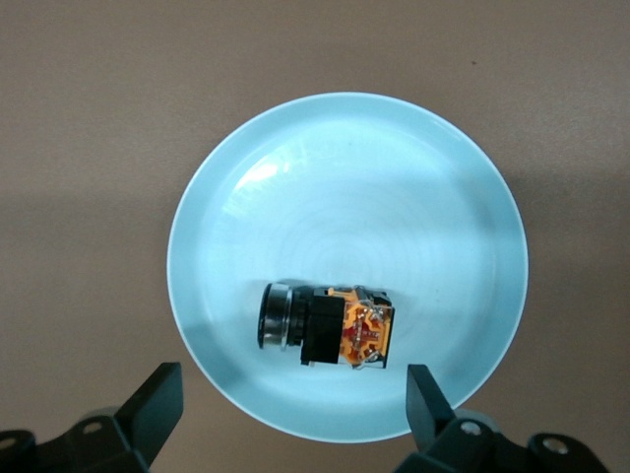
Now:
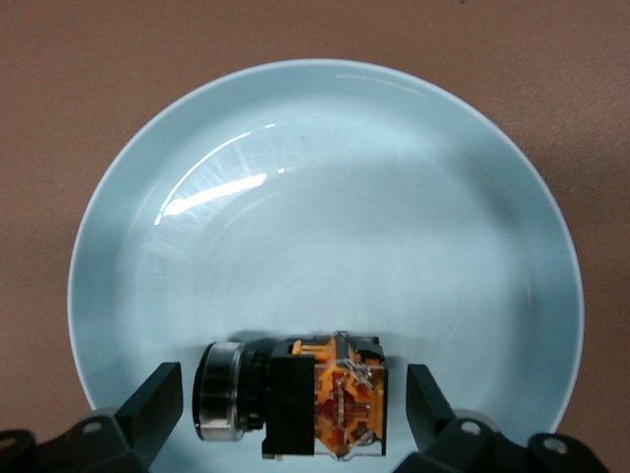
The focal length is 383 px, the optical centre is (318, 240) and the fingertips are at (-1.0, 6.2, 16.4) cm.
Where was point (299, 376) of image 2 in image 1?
[333, 309]
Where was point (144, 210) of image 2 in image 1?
[226, 183]
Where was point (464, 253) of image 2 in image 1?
[453, 243]
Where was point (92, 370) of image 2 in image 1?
[178, 292]
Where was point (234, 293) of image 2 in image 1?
[286, 250]
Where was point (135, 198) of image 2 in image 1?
[222, 175]
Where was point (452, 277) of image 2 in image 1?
[443, 258]
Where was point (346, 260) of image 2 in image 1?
[369, 235]
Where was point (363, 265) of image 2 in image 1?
[382, 240]
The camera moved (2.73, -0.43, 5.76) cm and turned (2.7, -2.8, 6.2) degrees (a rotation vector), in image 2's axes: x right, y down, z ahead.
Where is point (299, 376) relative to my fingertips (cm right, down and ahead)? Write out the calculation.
In image 1: (333, 309)
Lens distortion: small
Without the rotation = (333, 309) rotated by (-2.7, 2.8, -6.2) degrees = (360, 325)
Shift in x = 360 - 299 = 61 px
Pixels from centre = 360 - 318 = 42 px
Depth = (focal length * move right - pixels from centre * move ahead) / shift = (383 * 2.73 - 42 * 5.76) / 61 = (1045.59 - 241.92) / 61 = 803.67 / 61 = 13.2 cm
Right of the camera = (x - centre x) * depth / focal length = (299 - 318) * 13.2 / 383 = -0.7 cm
Down from the camera = (y - centre y) * depth / focal length = (376 - 240) * 13.2 / 383 = 4.7 cm
From the fingertips = (right, down, depth) - fingertips = (-0.7, 4.7, 13.2) - (-1.0, 6.2, 16.4) = (0.3, -1.5, -3.2) cm
Between the fingers? maybe
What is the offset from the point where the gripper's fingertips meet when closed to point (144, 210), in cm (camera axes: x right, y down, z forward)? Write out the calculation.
In image 1: (226, 183)
Lens distortion: small
Without the rotation = (226, 183) rotated by (-2.7, 2.8, -6.2) degrees = (241, 211)
Shift in x = 241 - 144 = 97 px
Pixels from centre = 241 - 318 = -77 px
Depth = (focal length * move right - pixels from centre * move ahead) / shift = (383 * 2.73 - (-77) * 5.76) / 97 = (1045.59 - (-443.52)) / 97 = 1489.11 / 97 = 15.4 cm
Right of the camera = (x - centre x) * depth / focal length = (144 - 318) * 15.4 / 383 = -7.0 cm
Down from the camera = (y - centre y) * depth / focal length = (210 - 240) * 15.4 / 383 = -1.2 cm
From the fingertips = (right, down, depth) - fingertips = (-7.0, -1.2, 15.4) - (-1.0, 6.2, 16.4) = (-6.0, -7.4, -1.0) cm
Between the fingers? no
